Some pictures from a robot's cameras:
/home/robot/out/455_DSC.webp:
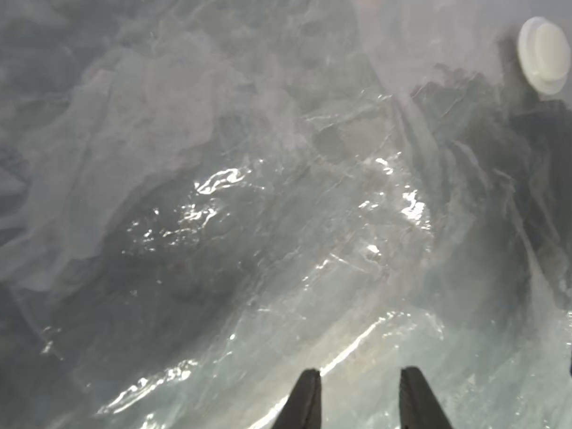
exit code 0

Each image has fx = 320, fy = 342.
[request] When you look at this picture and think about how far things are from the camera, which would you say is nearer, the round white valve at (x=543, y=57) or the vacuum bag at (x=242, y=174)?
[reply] vacuum bag
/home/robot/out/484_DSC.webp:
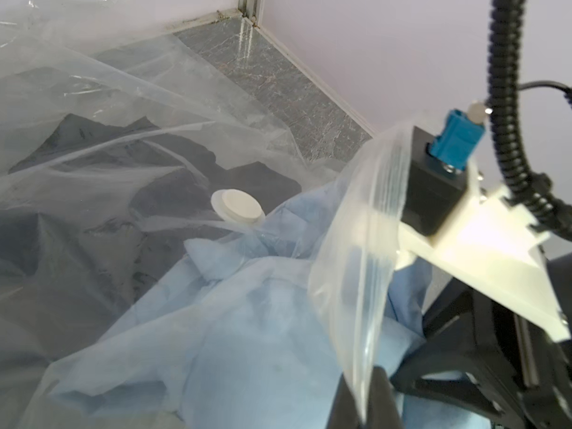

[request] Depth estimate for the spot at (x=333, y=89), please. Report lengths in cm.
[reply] 63.0
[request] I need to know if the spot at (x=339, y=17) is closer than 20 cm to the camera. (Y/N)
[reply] N
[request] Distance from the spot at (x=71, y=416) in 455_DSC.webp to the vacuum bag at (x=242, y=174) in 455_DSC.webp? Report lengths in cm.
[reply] 10.3
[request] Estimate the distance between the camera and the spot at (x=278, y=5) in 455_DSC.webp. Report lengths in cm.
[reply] 15.8
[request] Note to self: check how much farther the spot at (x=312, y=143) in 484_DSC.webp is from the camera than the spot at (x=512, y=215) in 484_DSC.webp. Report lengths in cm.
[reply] 42.9
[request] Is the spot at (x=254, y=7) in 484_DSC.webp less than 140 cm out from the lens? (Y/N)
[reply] Y
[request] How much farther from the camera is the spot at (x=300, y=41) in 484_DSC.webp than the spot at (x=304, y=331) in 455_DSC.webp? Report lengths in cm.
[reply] 47.4
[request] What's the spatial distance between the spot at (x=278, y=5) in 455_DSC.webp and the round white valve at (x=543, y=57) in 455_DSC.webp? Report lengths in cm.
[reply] 21.2
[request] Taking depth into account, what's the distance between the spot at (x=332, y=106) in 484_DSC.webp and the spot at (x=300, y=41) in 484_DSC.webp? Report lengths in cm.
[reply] 15.1
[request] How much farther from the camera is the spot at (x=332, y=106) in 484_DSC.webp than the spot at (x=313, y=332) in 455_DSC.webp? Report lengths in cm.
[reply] 42.8
